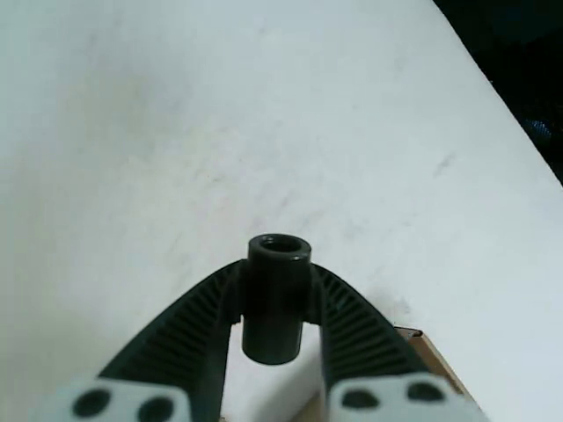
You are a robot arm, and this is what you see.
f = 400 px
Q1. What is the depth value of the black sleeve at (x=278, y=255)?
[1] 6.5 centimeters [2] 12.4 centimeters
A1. 2

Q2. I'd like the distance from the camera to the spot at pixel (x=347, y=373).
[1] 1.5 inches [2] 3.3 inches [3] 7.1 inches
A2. 2

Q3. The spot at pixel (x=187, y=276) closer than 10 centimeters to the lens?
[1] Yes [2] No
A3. 2

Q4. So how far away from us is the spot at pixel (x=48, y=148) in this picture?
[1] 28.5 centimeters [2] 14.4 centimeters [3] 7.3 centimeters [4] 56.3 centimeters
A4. 1

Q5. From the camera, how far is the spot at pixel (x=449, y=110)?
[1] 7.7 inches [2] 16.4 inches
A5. 2

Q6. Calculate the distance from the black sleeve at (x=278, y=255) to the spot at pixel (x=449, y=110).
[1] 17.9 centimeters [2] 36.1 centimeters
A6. 2

